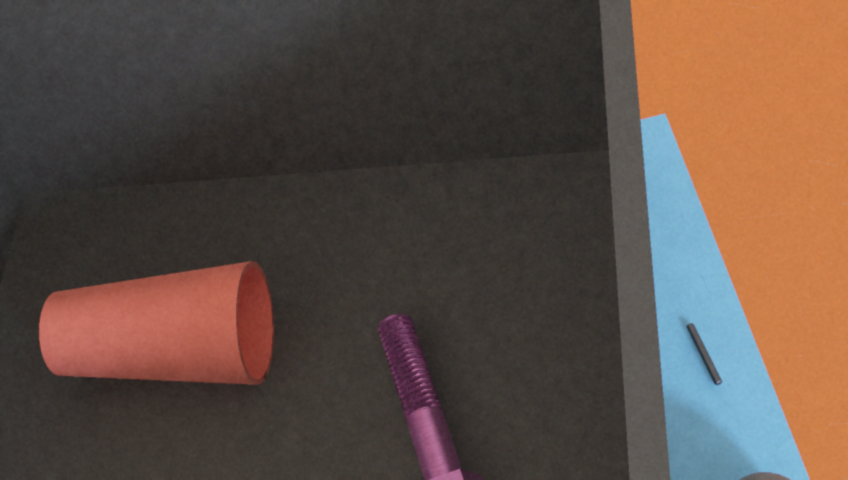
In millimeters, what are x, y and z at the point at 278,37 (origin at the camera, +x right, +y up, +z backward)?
(-78, 109, -634)

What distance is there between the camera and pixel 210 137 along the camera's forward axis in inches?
27.91

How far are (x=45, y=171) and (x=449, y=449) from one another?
0.328 meters

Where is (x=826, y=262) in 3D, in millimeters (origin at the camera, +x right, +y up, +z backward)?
(465, -26, -1366)

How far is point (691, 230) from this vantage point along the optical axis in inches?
26.32

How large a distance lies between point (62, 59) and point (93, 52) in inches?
0.78

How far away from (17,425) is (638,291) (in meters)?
0.415

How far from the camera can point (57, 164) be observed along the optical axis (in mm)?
737

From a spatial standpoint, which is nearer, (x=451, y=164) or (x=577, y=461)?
(x=577, y=461)

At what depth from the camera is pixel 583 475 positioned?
59.7cm

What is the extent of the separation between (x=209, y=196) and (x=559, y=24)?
25.3 cm

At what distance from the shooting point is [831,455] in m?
1.241

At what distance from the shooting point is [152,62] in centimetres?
65.4

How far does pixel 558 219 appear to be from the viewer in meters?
0.684

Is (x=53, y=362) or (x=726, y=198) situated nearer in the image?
(x=53, y=362)

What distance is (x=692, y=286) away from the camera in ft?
2.129

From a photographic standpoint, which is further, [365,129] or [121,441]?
[365,129]
